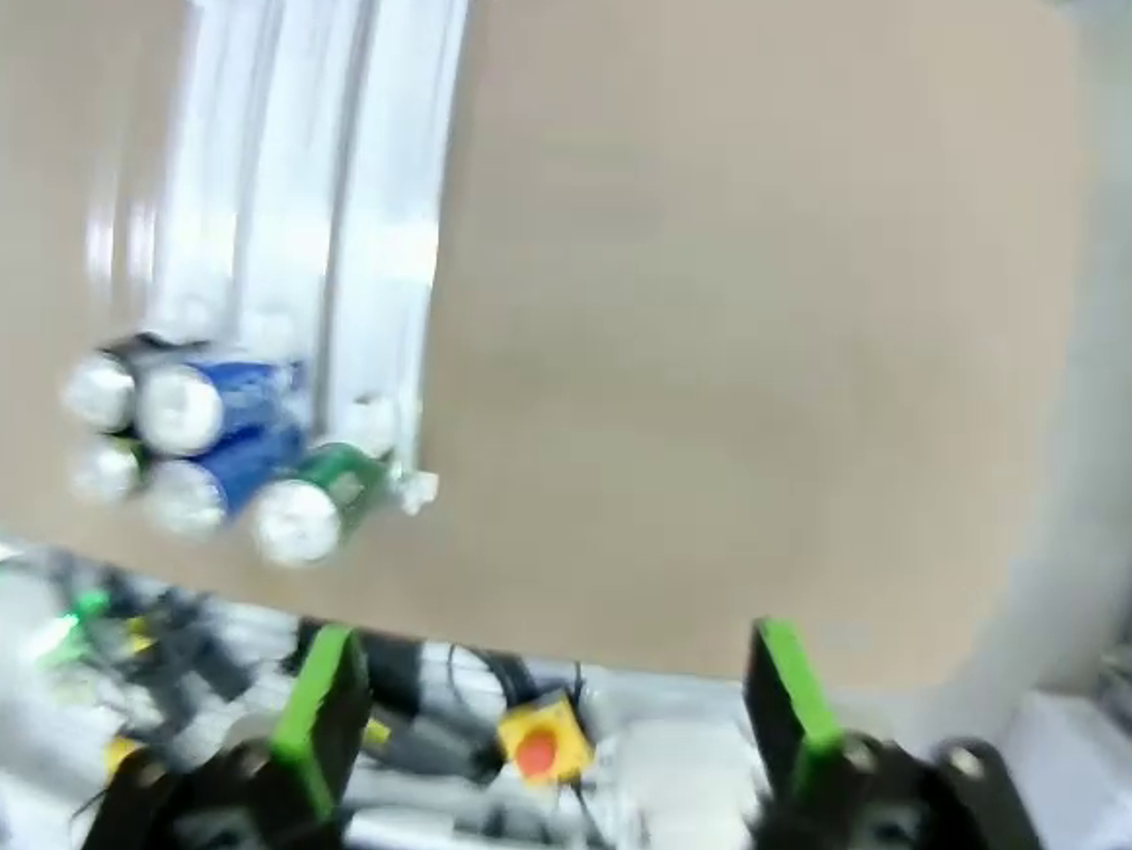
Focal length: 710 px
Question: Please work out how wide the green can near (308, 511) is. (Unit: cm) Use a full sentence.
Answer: Side to side, the width of the green can near (308, 511) is about 4.5 cm.

